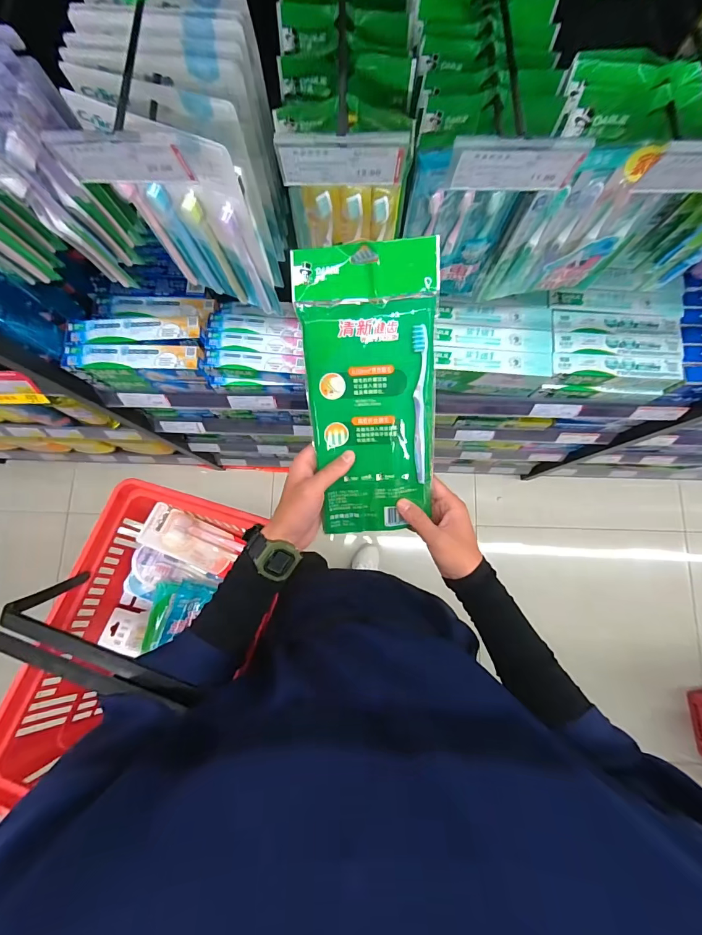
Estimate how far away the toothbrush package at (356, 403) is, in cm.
39.3
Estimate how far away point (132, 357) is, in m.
0.656
